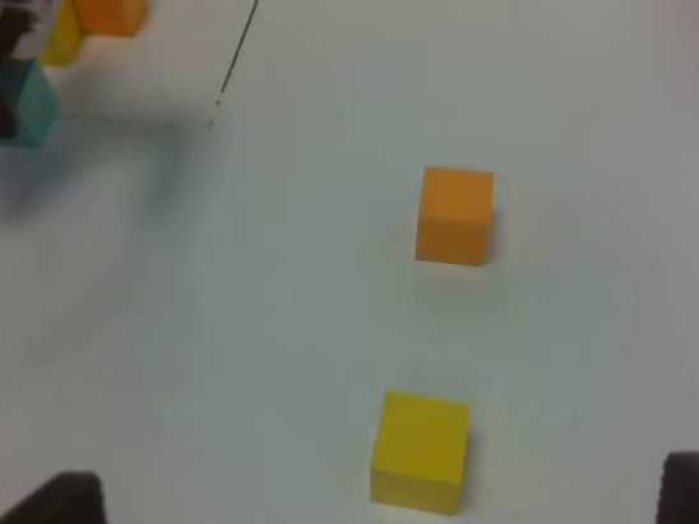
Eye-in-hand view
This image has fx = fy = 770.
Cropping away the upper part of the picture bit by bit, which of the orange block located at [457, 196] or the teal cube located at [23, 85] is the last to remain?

the orange block

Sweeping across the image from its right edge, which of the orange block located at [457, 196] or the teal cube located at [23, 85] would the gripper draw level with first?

the orange block

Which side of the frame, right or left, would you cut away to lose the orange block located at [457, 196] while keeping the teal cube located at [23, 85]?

right

